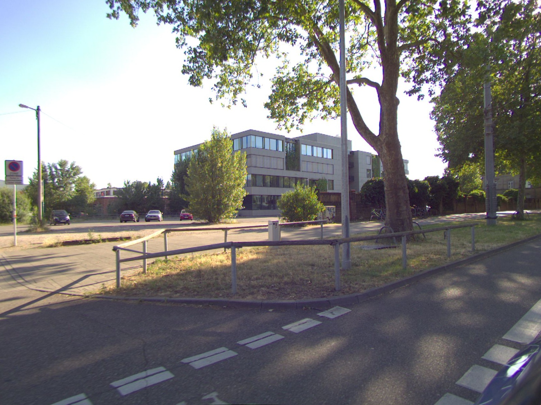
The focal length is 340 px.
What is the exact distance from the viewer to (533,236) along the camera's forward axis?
1399 cm

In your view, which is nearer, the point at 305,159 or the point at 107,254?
the point at 107,254

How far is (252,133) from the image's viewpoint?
66103 millimetres

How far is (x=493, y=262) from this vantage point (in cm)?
857

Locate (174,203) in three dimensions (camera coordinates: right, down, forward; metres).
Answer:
(-19.54, 0.22, 67.12)

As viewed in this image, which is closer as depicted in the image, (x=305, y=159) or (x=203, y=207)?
(x=203, y=207)

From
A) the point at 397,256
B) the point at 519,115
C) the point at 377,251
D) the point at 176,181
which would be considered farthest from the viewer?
the point at 176,181

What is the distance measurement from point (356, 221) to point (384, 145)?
12102 millimetres

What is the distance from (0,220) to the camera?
39.6 m

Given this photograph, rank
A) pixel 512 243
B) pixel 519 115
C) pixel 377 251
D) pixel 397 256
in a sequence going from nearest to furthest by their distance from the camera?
pixel 397 256
pixel 377 251
pixel 512 243
pixel 519 115

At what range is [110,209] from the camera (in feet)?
193

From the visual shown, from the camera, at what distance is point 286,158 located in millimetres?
73001

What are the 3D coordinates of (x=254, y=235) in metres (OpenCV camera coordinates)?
(-0.76, 1.46, 15.41)

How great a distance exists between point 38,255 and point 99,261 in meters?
2.73

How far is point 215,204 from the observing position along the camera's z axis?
32151mm

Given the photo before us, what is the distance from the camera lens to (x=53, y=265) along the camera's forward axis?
28.0 ft

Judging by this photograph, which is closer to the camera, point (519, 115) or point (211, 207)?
point (519, 115)

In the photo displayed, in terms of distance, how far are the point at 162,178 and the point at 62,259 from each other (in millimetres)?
58534

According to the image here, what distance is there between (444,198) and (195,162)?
28.5m

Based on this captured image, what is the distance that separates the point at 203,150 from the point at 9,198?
27.5 metres

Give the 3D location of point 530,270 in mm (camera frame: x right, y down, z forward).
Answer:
(5545, 1396, 7643)

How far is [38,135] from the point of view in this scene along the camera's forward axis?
72.7 feet

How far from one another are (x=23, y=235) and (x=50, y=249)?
31.2 ft
